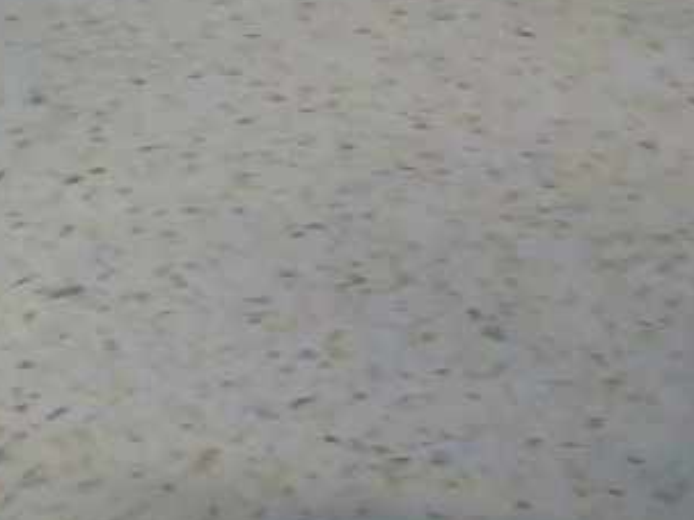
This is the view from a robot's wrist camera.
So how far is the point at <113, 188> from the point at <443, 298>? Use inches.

3.7

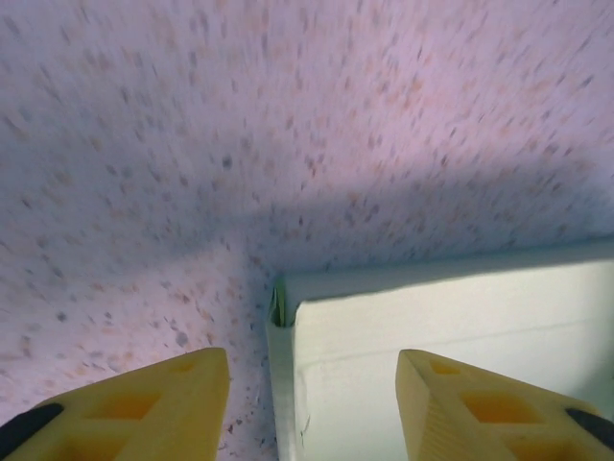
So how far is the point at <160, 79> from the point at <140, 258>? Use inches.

2.3

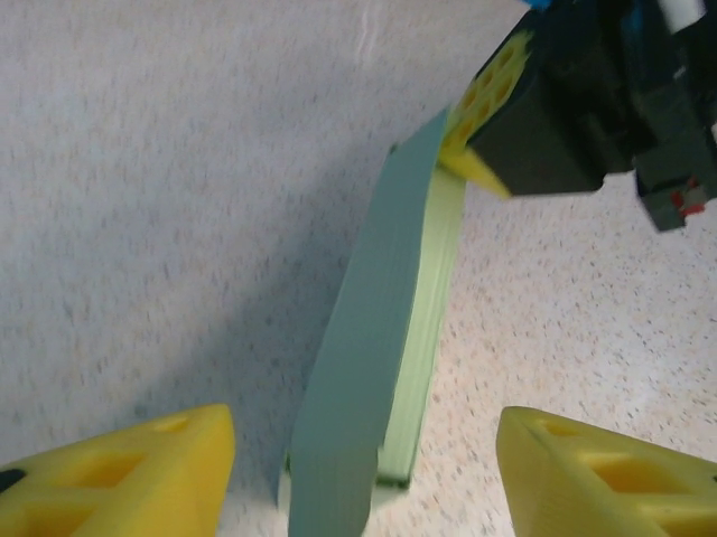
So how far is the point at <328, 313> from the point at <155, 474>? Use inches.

8.3

